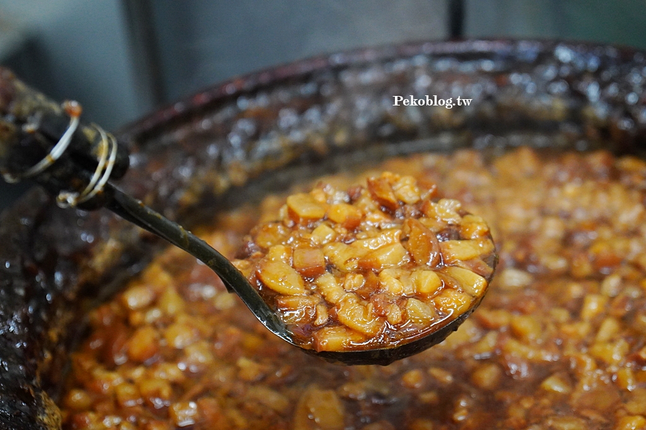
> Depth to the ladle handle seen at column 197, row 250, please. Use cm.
39.7 cm
